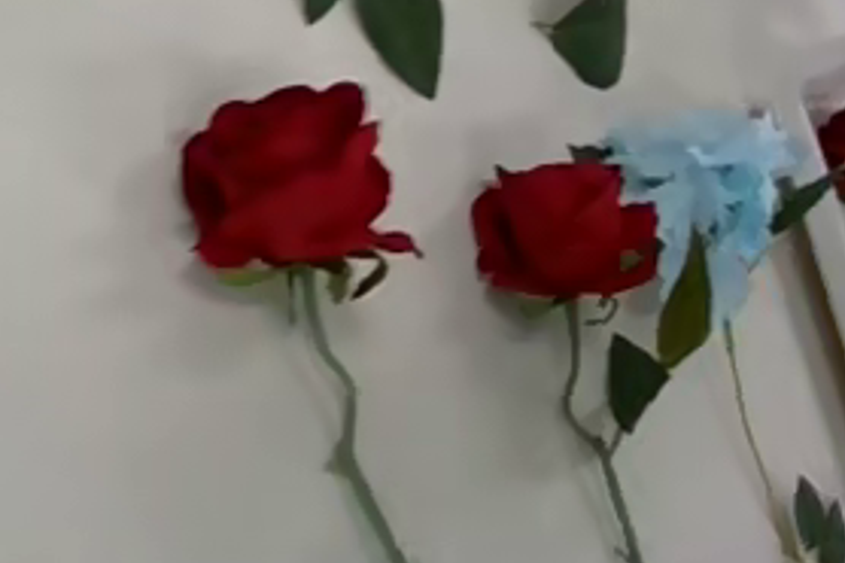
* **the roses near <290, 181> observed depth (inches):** 16.8
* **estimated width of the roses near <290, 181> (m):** 0.078
